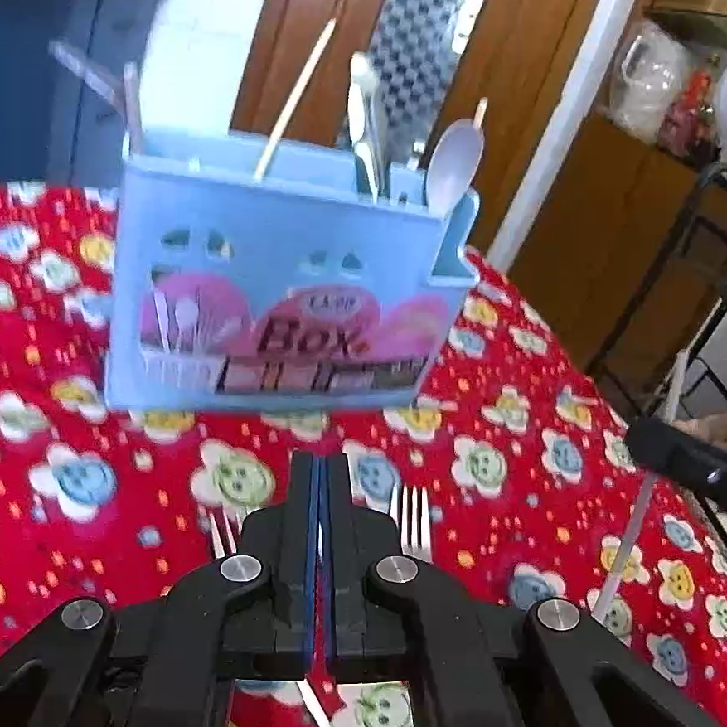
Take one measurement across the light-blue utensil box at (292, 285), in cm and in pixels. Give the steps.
Actual span ≈ 14.3 cm
Edge pixels: (287, 411), (299, 143)
Span in pixels = √((299 - 287)² + (411 - 143)²) = 268 px
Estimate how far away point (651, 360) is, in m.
0.790
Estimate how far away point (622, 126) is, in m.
1.030
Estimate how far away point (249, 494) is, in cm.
22.7
